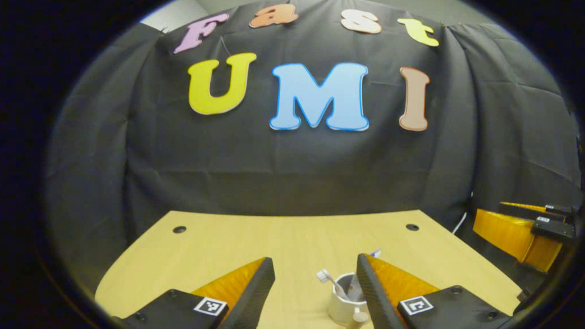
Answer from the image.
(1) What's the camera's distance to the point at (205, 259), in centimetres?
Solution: 42.3
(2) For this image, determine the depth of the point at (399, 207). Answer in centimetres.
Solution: 67.7
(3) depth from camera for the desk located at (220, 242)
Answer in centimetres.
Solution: 52.0
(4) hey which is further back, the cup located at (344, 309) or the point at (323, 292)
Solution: point at (323, 292)
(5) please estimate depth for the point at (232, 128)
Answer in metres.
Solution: 0.686
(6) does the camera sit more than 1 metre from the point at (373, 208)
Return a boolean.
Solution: false
